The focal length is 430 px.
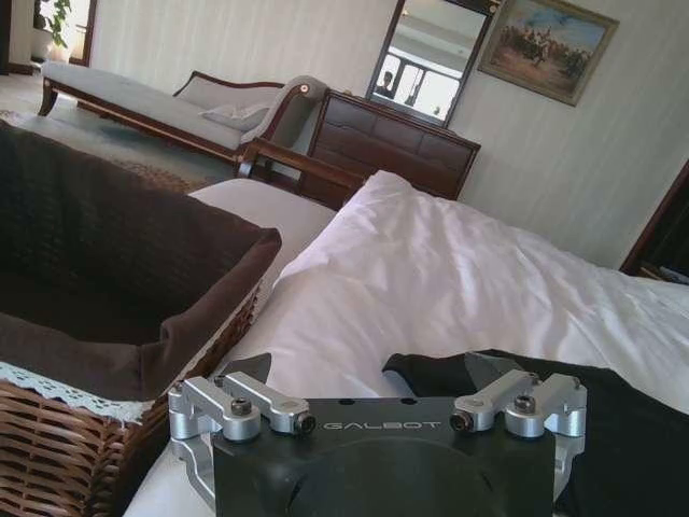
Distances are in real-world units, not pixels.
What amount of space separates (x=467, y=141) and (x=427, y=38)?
0.882 meters

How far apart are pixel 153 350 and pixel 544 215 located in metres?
3.598

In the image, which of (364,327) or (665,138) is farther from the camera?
(665,138)

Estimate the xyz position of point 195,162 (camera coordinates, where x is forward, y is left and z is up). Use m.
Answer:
(3.126, 1.115, 0.758)

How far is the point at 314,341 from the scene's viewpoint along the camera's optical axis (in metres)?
0.348

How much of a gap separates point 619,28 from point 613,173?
1.008 meters

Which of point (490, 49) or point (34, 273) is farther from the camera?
point (490, 49)

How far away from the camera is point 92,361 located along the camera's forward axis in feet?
0.785

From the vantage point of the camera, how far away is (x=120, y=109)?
281.4 cm

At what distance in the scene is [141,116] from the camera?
2808 mm

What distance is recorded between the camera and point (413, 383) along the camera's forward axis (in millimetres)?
364

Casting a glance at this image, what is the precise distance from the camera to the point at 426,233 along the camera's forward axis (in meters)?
0.957

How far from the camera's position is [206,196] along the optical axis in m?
1.259

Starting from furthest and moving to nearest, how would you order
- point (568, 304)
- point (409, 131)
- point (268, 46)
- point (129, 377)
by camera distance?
1. point (268, 46)
2. point (409, 131)
3. point (568, 304)
4. point (129, 377)

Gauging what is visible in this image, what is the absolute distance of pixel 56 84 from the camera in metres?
2.813

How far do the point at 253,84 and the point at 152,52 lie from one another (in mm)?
874

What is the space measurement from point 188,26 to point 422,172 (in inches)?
84.18

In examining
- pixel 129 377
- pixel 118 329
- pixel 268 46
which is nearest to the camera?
pixel 129 377

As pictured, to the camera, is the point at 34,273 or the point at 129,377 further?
the point at 34,273

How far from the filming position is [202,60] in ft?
10.884

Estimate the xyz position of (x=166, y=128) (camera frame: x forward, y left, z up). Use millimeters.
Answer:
(2811, 1198, 905)

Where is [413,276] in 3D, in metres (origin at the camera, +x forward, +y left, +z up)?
(0.651, -0.103, -0.018)

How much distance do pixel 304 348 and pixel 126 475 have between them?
0.483ft
